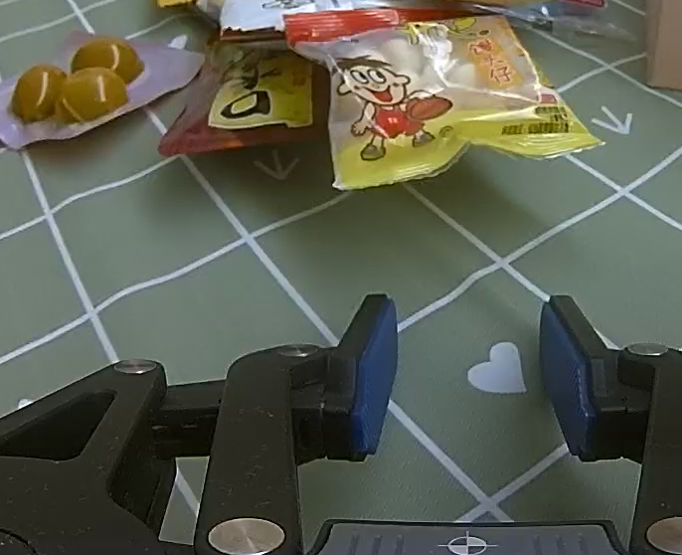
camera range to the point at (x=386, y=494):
14.6 cm.
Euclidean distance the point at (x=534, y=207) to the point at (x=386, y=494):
9.6 cm.
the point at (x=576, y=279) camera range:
18.1 cm.
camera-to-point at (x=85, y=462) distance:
7.7 cm.
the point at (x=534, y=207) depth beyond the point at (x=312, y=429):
10.2 cm.
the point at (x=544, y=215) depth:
19.9 cm.
